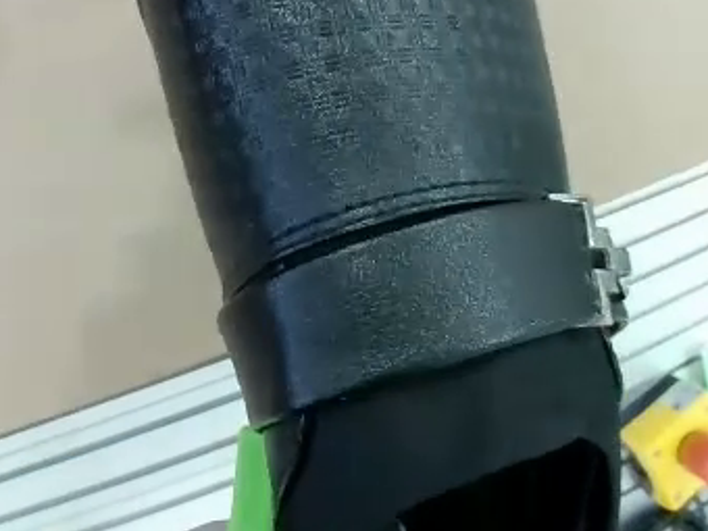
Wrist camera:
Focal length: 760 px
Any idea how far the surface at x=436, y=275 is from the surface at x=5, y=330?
~29.8cm

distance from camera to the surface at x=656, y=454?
~54.8cm

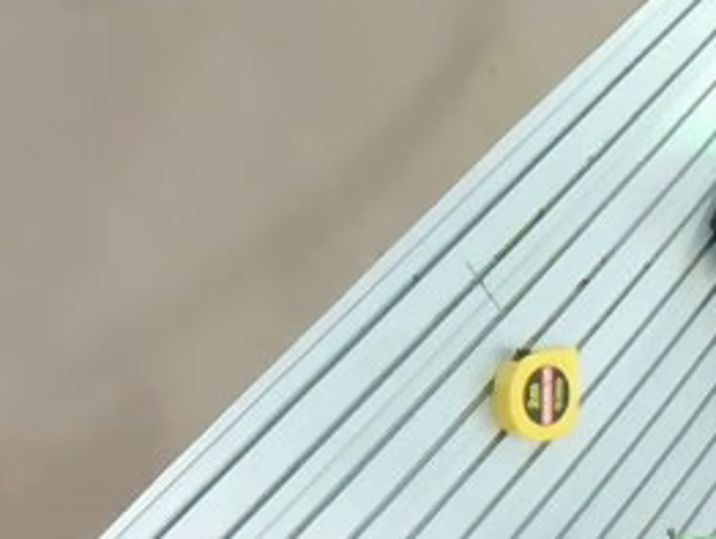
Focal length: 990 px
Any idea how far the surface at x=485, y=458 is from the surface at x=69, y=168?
~36.5cm

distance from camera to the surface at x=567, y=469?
~67.2cm

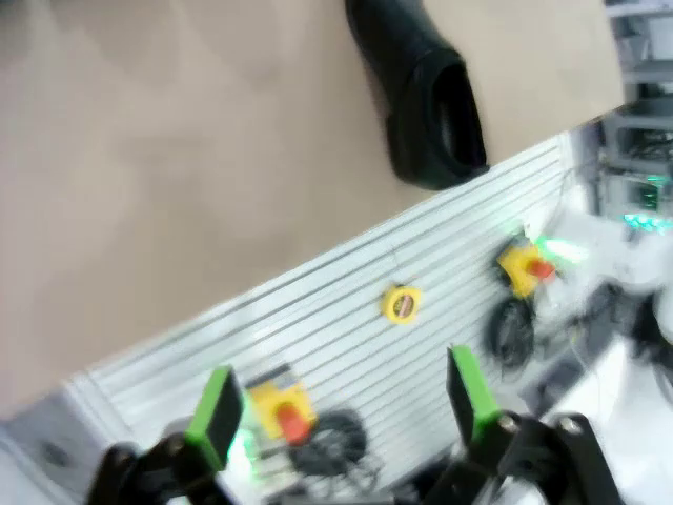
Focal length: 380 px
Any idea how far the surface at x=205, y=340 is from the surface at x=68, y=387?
~22.1cm

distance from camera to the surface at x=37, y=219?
~25.6cm

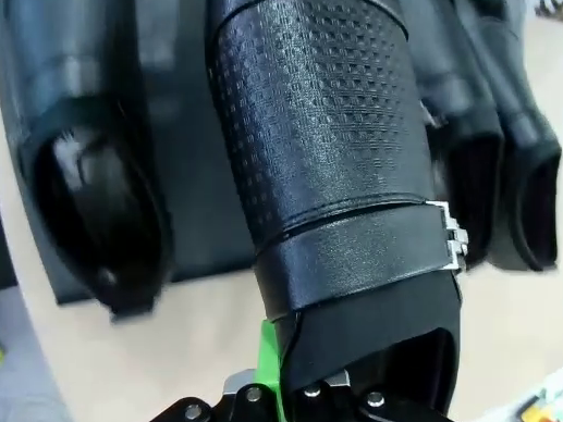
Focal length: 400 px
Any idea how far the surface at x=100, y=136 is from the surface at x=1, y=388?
~155.5cm

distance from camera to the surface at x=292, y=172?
~11.0cm

